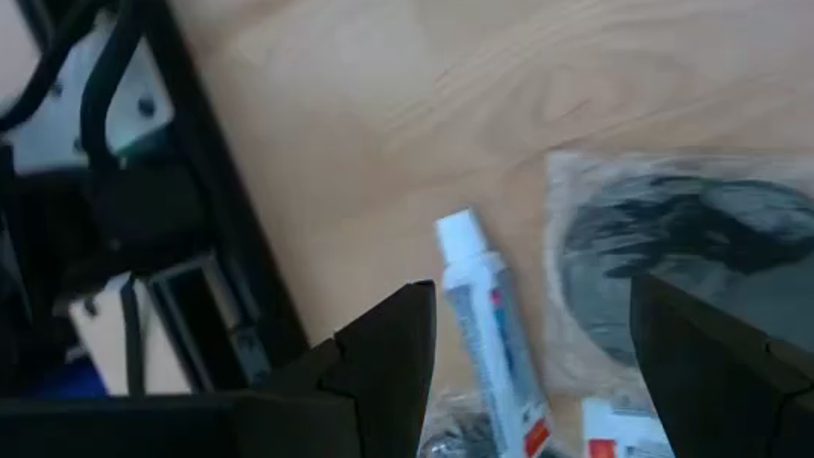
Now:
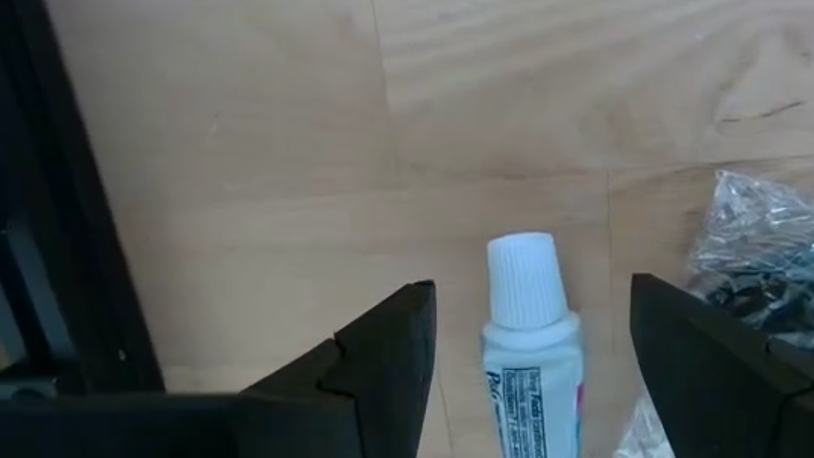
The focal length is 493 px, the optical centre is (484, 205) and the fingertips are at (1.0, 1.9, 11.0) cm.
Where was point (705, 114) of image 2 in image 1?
[536, 121]
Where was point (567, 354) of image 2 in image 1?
[482, 271]
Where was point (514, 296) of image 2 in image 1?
[451, 245]
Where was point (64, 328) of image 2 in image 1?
[253, 300]
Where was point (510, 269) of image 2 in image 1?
[448, 233]
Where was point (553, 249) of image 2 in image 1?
[472, 217]
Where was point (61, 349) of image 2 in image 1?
[253, 312]
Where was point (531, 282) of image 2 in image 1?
[460, 236]
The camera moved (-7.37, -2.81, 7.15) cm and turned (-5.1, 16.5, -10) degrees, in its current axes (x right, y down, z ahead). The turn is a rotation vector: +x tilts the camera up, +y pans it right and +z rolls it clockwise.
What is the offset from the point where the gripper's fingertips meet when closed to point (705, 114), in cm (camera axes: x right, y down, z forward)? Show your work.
Same point in image 1: (536, 121)
Lens distortion: small
Corrected for the turn = (536, 121) rotated by (5.1, -16.5, 10) degrees = (411, 72)
Shift in x = 411 - 705 = -294 px
Pixels from centre = 411 - 484 = -73 px
Depth = (focal length * move right - pixels from centre * move ahead) / shift = (493 * (-7.37) - (-73) * 7.15) / (-294) = (-3633.41 - (-521.95)) / (-294) = -3111.46 / (-294) = 10.6 cm
Right of the camera = (x - centre x) * depth / focal length = (705 - 484) * 10.6 / 493 = 4.8 cm
Down from the camera = (y - centre y) * depth / focal length = (114 - 205) * 10.6 / 493 = -2.0 cm
Offset = (right, down, depth) - fingertips = (4.8, -2.0, 10.6) - (1.0, 1.9, 11.0) = (3.8, -3.9, -0.4) cm
Between the fingers? no
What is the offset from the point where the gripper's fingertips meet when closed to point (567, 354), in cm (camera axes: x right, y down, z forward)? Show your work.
Same point in image 1: (482, 271)
Lens distortion: small
Corrected for the turn = (482, 271) rotated by (5.1, -16.5, 10) degrees = (329, 215)
Shift in x = 329 - 567 = -238 px
Pixels from centre = 329 - 484 = -155 px
Depth = (focal length * move right - pixels from centre * move ahead) / shift = (493 * (-7.37) - (-155) * 7.15) / (-238) = (-3633.41 - (-1108.25)) / (-238) = -2525.16 / (-238) = 10.6 cm
Right of the camera = (x - centre x) * depth / focal length = (567 - 484) * 10.6 / 493 = 1.8 cm
Down from the camera = (y - centre y) * depth / focal length = (354 - 205) * 10.6 / 493 = 3.2 cm
Offset = (right, down, depth) - fingertips = (1.8, 3.2, 10.6) - (1.0, 1.9, 11.0) = (0.8, 1.3, -0.4) cm
Between the fingers? maybe
